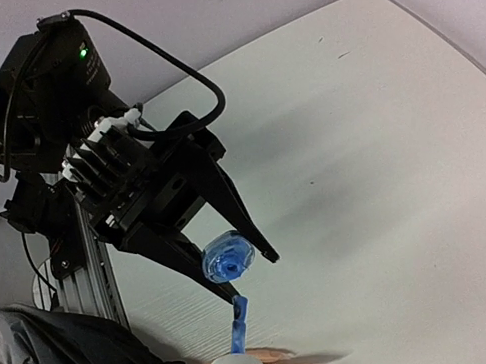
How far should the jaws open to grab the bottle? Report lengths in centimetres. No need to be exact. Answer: 3
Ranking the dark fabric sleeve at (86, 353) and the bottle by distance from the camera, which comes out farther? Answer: dark fabric sleeve
